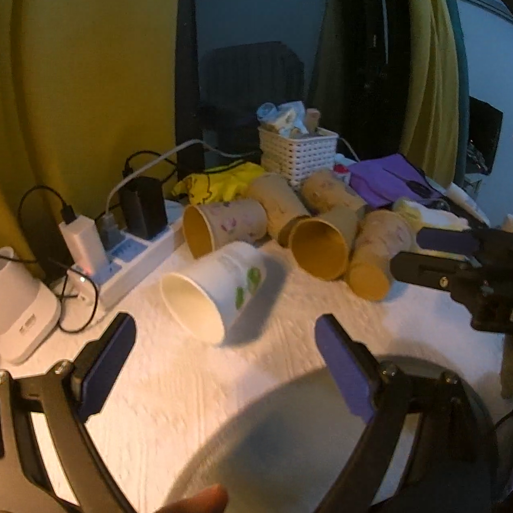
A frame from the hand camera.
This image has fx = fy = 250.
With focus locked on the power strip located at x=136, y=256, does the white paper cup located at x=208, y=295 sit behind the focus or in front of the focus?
in front of the focus
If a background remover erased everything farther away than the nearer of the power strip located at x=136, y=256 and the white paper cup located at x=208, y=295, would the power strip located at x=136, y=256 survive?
no
